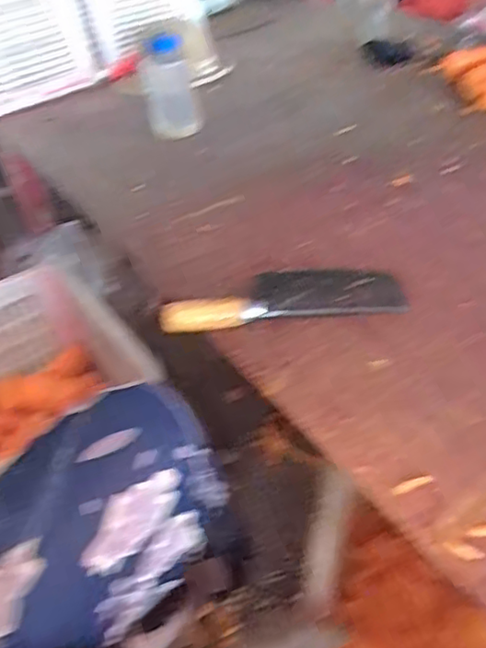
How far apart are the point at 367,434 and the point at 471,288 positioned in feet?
0.794

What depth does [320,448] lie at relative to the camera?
0.521 meters

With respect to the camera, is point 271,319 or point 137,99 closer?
point 271,319

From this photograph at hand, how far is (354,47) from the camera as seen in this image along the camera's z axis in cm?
142.1

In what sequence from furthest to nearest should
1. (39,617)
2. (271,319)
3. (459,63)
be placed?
(459,63) → (271,319) → (39,617)

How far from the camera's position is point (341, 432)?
525 mm

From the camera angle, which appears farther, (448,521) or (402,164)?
(402,164)

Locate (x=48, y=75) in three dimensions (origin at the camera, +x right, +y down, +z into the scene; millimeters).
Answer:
(-456, -588, 1419)

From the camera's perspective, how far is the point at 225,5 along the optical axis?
71.62 inches

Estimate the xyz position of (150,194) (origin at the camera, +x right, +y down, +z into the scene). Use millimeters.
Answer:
(-149, -211, 977)

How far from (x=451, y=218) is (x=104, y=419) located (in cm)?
55.4

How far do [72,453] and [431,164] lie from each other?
0.713m

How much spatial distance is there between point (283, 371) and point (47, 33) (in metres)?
1.193

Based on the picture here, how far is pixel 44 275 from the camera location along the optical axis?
0.897m

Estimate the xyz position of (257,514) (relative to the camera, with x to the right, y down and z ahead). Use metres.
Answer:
(0.023, 0.286, 0.906)

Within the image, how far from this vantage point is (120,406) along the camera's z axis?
0.443 m

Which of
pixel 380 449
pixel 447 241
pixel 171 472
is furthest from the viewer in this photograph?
pixel 447 241

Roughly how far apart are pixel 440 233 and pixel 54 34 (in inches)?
43.92

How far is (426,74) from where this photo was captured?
47.55 inches

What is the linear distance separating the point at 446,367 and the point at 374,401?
0.085 metres

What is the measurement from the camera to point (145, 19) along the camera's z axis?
1.659 metres

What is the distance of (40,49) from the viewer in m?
1.403

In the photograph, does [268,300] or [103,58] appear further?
[103,58]
